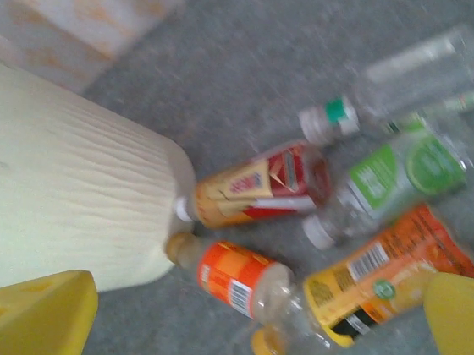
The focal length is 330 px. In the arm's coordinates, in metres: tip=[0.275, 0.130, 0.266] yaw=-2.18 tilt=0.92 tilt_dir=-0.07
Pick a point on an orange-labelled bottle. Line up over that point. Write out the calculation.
Orange-labelled bottle: at (371, 275)
Going straight down, the gripper lands at: (403, 271)
Offset right in the image ~ -0.024 m
Offset up in the image ~ -0.004 m
Image right, in the arm's axes = (cos(yaw), sin(yaw)) = (cos(-2.18), sin(-2.18)) = (-0.572, -0.820)
Image up, in the arm's axes = (-sin(yaw), cos(yaw)) = (0.820, -0.572)
Move = offset right * image right + offset up * image up = -0.024 * (-0.572, -0.820) + (-0.004) * (0.820, -0.572) = (0.010, 0.022) m
Target = tip + move = (0.275, 0.130) + (0.010, 0.022) = (0.285, 0.152) m
Length of the move = sqrt(0.010**2 + 0.022**2) = 0.024 m
Lined up before moving (within 0.02 m)? 0.024 >= 0.02, so no
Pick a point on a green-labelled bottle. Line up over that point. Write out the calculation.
Green-labelled bottle: at (396, 174)
Going straight down, the gripper lands at: (403, 271)
Offset right in the image ~ 0.003 m
Offset up in the image ~ 0.073 m
Image right, in the arm's axes = (cos(yaw), sin(yaw)) = (cos(-2.18), sin(-2.18)) = (-0.572, -0.820)
Image up, in the arm's axes = (-sin(yaw), cos(yaw)) = (0.820, -0.572)
Move = offset right * image right + offset up * image up = 0.003 * (-0.572, -0.820) + 0.073 * (0.820, -0.572) = (0.058, -0.044) m
Target = tip + move = (0.275, 0.130) + (0.058, -0.044) = (0.333, 0.086) m
Length of the move = sqrt(0.058**2 + (-0.044)**2) = 0.073 m
Lined up before moving (within 0.02 m)? 0.073 >= 0.02, so no
